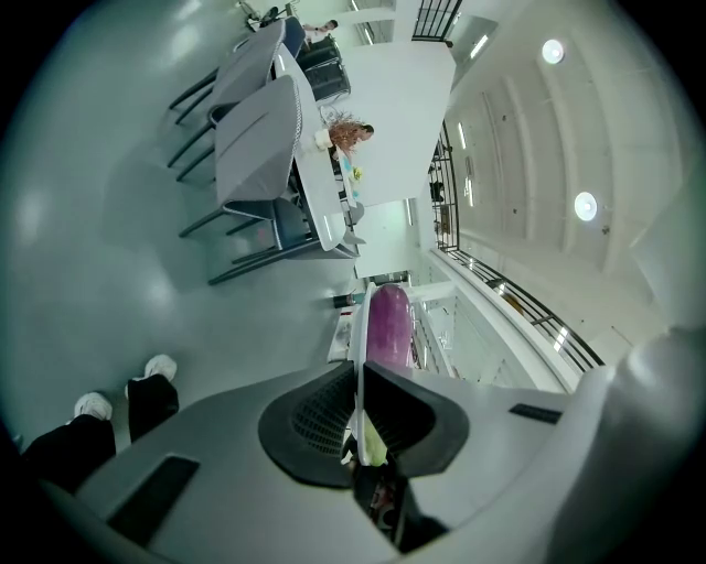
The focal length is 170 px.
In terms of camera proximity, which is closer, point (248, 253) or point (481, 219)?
point (248, 253)

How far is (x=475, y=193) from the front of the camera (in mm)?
6130

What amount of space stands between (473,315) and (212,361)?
139.40 inches

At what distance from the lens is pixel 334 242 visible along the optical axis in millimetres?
894

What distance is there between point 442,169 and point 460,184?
97.00 inches

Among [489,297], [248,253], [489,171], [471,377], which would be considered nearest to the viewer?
[248,253]

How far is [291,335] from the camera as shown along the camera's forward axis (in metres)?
1.692

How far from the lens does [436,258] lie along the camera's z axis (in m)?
4.716

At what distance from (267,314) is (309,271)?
1.135 meters

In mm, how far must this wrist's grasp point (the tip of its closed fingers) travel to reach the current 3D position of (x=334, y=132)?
1062

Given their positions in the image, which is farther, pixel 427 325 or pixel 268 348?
pixel 427 325

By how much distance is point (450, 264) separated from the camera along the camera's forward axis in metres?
3.956

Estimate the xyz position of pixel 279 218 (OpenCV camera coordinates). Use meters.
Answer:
(-0.462, -0.383, 0.933)

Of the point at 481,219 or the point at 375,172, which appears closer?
the point at 375,172

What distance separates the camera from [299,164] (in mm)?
544

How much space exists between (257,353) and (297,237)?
0.952 m

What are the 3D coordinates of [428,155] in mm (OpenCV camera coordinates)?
(1624, -2801, 3032)

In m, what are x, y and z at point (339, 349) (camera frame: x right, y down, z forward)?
(-0.295, 1.247, 2.896)

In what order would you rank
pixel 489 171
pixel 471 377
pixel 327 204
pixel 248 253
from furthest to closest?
pixel 489 171 > pixel 471 377 > pixel 248 253 > pixel 327 204

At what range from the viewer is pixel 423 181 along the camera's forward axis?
330.9 centimetres

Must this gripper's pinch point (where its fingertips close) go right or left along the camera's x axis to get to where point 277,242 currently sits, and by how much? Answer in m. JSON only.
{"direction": "left", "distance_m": 0.466}

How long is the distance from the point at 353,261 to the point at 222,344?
5.807 meters

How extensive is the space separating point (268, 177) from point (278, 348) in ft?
4.760

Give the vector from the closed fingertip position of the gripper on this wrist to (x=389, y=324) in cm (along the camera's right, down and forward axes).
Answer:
(2.2, -1.5, 3.3)

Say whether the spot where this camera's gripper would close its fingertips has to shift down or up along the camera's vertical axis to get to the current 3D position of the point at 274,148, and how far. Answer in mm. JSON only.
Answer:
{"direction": "up", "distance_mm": 435}

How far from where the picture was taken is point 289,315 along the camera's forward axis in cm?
172.2

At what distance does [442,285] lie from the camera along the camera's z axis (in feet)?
10.819
